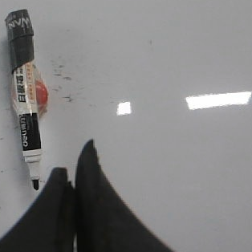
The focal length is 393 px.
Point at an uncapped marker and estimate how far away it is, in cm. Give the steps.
Pixel: (26, 110)
Opposite edges: (17, 11), (33, 188)
Size in the image = √((33 − 17)² + (188 − 11)²) = 178 px
True size ≈ 14.1 cm
Distance from the camera = focal length × true size / size in the image = 393 × 14.1 / 178 = 31.1 cm
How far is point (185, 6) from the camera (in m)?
0.331
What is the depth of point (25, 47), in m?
0.304
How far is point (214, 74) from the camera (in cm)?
32.4
